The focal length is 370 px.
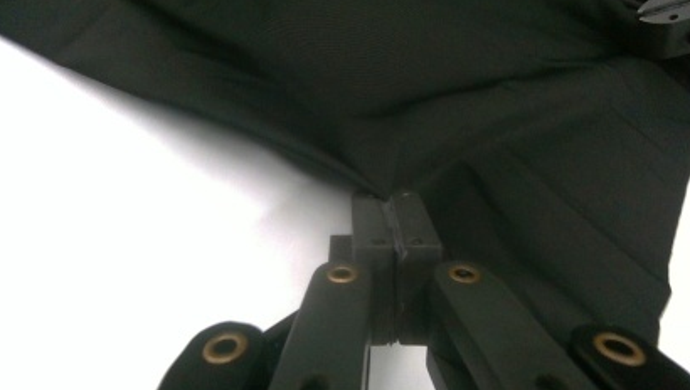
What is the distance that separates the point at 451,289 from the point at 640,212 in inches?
5.87

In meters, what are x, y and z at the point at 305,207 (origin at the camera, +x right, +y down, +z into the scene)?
(-0.011, 0.004, 0.106)

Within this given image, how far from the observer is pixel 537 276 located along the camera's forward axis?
5.46 inches

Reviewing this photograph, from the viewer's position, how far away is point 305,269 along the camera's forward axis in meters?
0.108

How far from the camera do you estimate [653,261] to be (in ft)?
0.496

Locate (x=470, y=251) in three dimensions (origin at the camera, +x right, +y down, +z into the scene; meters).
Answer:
(0.048, 0.021, 0.139)

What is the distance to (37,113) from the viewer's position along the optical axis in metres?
0.114

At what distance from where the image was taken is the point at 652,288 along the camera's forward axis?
14.4cm

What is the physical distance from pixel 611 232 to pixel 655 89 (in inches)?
3.69

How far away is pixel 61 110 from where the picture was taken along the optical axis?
11.6 centimetres

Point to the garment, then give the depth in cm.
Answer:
[497, 118], 16.3 cm

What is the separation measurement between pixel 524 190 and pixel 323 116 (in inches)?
3.50

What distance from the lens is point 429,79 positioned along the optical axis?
6.46 inches

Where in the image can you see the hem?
(391, 200)

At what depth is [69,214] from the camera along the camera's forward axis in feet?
0.352

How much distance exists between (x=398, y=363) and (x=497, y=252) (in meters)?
0.070

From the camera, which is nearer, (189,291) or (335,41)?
(189,291)

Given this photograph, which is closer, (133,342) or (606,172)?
(133,342)
